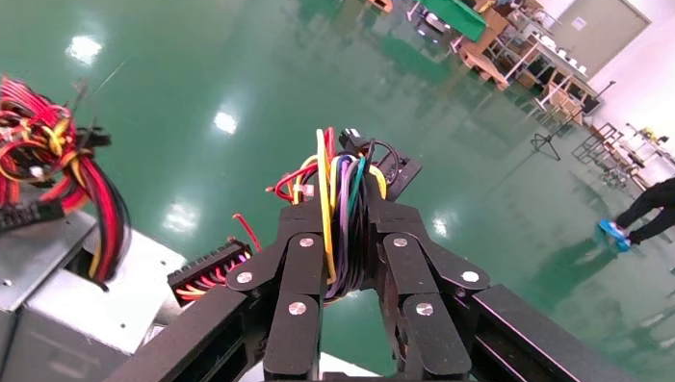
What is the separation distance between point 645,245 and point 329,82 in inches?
129.77

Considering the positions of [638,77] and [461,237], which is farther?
[638,77]

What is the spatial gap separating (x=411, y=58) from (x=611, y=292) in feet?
8.237

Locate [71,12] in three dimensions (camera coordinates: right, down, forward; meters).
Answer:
(-1.217, -0.816, 1.837)

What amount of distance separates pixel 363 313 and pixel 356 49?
7.808 ft

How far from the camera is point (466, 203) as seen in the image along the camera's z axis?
268.4 centimetres

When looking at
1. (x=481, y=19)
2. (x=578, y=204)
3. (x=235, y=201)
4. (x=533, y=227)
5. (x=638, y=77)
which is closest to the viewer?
(x=235, y=201)

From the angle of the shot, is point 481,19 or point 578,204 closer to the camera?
point 578,204

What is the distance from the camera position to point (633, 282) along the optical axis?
3.232 meters

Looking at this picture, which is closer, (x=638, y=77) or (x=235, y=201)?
(x=235, y=201)

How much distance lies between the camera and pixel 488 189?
2.996m

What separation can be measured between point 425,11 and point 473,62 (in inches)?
36.40

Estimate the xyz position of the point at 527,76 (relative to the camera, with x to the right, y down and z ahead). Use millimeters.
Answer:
(2540, -1542, 5706)

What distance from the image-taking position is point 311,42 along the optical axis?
9.920ft

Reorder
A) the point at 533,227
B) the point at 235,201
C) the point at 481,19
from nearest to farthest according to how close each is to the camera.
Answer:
the point at 235,201
the point at 533,227
the point at 481,19

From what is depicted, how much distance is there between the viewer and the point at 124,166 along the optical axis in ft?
4.821

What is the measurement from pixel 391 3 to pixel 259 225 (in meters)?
3.850

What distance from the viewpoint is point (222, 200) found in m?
1.612

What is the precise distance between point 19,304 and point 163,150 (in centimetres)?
150.0

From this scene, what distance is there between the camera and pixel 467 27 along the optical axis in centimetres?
496.8

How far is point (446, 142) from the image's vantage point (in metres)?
3.123

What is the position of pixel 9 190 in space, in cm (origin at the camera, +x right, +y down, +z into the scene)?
(-19.6, -0.1, 24.0)

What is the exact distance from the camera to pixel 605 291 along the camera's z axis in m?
2.891
